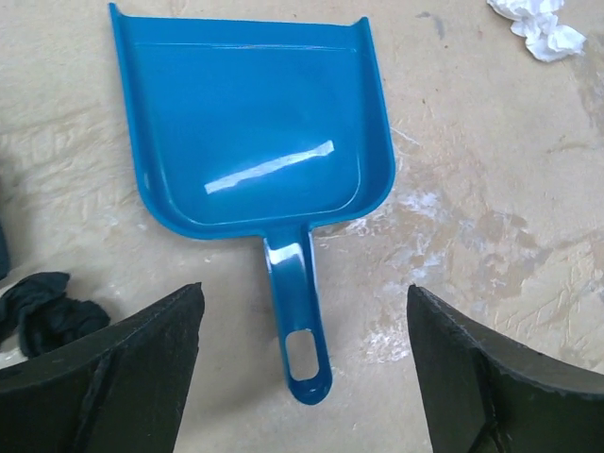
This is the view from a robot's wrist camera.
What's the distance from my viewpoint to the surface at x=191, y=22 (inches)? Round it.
That's 8 in.
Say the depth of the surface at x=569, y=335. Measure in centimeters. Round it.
Around 23 cm.
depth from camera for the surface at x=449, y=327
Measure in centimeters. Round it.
Looks like 10 cm.
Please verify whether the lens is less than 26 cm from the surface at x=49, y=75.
Yep.
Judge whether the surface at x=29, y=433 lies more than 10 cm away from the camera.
Nope.
